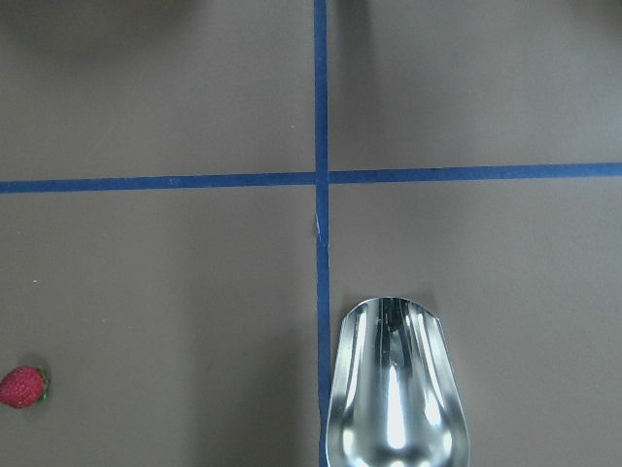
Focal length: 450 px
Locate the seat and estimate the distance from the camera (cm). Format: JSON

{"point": null, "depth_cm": null}

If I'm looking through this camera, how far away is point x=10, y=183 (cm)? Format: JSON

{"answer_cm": 37.7}

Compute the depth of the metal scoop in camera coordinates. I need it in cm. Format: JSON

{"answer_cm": 32.1}

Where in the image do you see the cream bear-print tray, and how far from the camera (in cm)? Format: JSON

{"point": null, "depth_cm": null}

